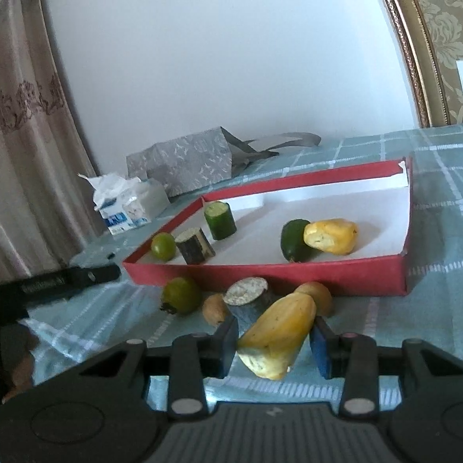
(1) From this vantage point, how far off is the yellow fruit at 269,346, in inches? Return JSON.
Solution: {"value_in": 4.7}
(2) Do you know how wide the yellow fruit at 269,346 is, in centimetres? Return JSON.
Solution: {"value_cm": 2.4}
